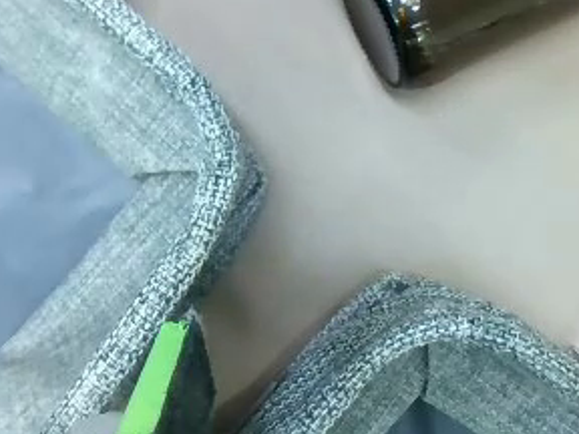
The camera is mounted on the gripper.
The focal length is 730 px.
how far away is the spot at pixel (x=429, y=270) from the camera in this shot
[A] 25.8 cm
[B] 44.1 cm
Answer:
A
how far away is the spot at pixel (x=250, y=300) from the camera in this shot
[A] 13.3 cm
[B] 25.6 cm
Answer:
B
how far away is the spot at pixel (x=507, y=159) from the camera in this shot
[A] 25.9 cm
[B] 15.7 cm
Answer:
A
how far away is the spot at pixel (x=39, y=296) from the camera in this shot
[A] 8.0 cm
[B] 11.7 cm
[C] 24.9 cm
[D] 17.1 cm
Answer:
C
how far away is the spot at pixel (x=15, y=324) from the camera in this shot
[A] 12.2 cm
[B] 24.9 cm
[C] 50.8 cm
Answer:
B
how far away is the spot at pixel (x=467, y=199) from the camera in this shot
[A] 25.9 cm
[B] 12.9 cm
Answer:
A
